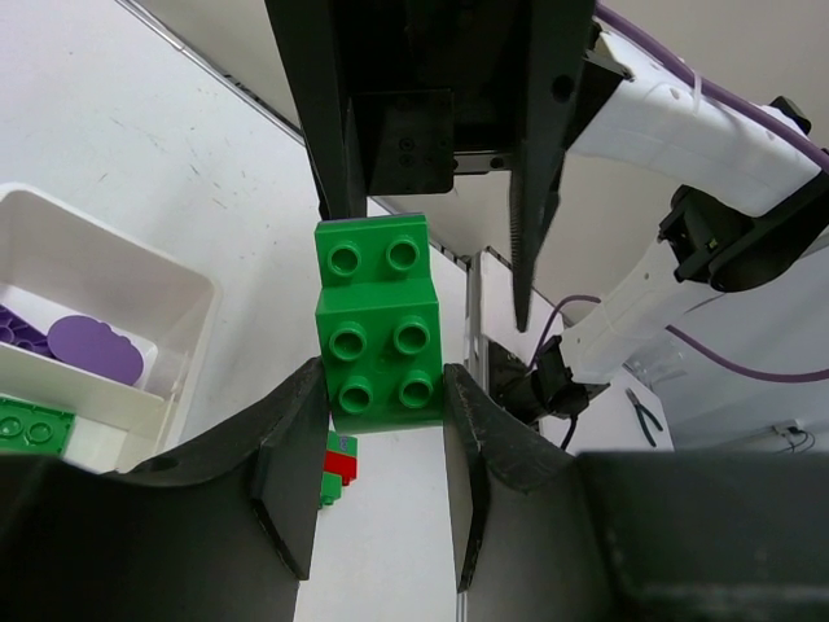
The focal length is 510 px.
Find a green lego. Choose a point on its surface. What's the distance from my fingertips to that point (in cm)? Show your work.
Where the fingertips would meet: at (386, 373), depth: about 14.9 cm
Green lego: at (378, 318), depth: about 13.1 cm
Ahead = object depth - fingertip depth = 13.1 - 14.9 = -1.8 cm
Right of the fingertips: about -0.1 cm
Down from the fingertips: about -1.6 cm
Total distance = sqrt(ahead^2 + right^2 + down^2) = sqrt((-1.8)^2 + (-0.1)^2 + (-1.6)^2) = 2.4 cm
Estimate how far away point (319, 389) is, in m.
0.13
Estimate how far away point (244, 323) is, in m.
0.48
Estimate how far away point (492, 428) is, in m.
0.09
